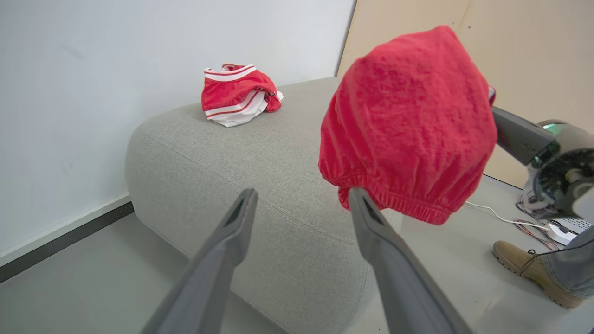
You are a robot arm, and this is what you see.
1. Would the spot at pixel x=132, y=118 be farther from the viewpoint than the beige panel at x=533, y=55?
no
2. If I'm looking through this camera, how far away is the spot at pixel x=54, y=95?
0.413 m
3. the spot at pixel x=229, y=55 vs the spot at pixel x=212, y=114, which is further away
the spot at pixel x=229, y=55
